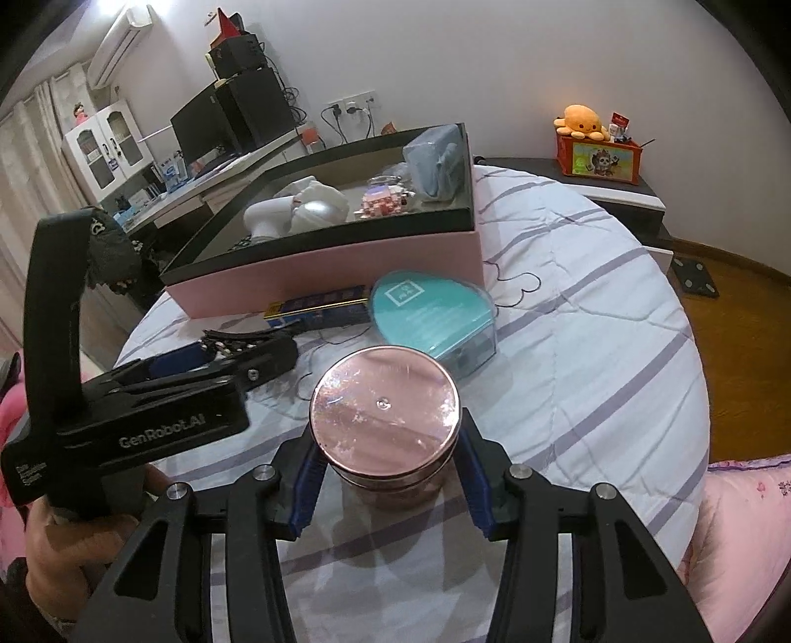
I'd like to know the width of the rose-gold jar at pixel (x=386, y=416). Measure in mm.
about 48 mm

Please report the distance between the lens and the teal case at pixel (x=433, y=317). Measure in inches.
about 5.5 in

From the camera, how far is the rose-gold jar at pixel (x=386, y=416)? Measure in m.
about 0.092 m

